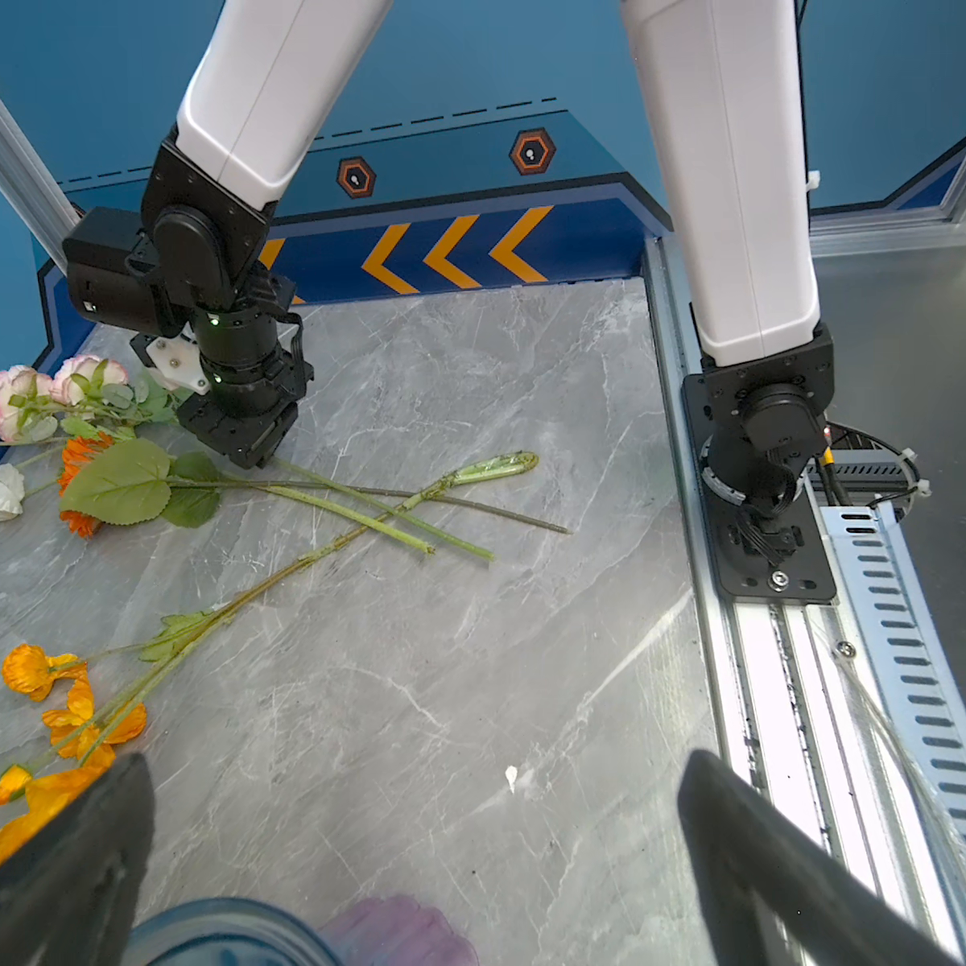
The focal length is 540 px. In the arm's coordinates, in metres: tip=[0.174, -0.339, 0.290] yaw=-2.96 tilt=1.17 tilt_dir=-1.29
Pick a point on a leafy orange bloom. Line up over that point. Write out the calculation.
Leafy orange bloom: at (63, 722)
Spot straight below the gripper: (515, 899)
Gap right in the image ≈ -0.305 m
Gap up in the image ≈ 0.099 m
Image right, in the arm's axes = (cos(yaw), sin(yaw)) = (cos(-2.96), sin(-2.96)) = (-0.984, -0.181)
Image up, in the arm's axes = (-sin(yaw), cos(yaw)) = (0.181, -0.984)
Move = gap right × image right + gap up × image up = -0.305 × (-0.984, -0.181) + 0.099 × (0.181, -0.984) = (0.318, -0.042) m
New position = tip + move = (0.174, -0.339) + (0.318, -0.042) = (0.492, -0.381) m
Distance to move = √(0.318² + (-0.042)²) = 0.321 m
Already lined up (within 0.02 m)? 0.321 ≥ 0.02, so no
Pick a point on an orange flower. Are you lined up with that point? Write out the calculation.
Orange flower: at (31, 672)
Spot straight below the gripper: (515, 899)
Gap right in the image ≈ -0.344 m
Gap up in the image ≈ 0.133 m
Image right, in the arm's axes = (cos(yaw), sin(yaw)) = (cos(-2.96), sin(-2.96)) = (-0.984, -0.181)
Image up, in the arm's axes = (-sin(yaw), cos(yaw)) = (0.181, -0.984)
Move = gap right × image right + gap up × image up = -0.344 × (-0.984, -0.181) + 0.133 × (0.181, -0.984) = (0.363, -0.069) m
New position = tip + move = (0.174, -0.339) + (0.363, -0.069) = (0.537, -0.408) m
Distance to move = √(0.363² + (-0.069)²) = 0.369 m
Lined up (within 0.02 m)? 0.369 ≥ 0.02, so no
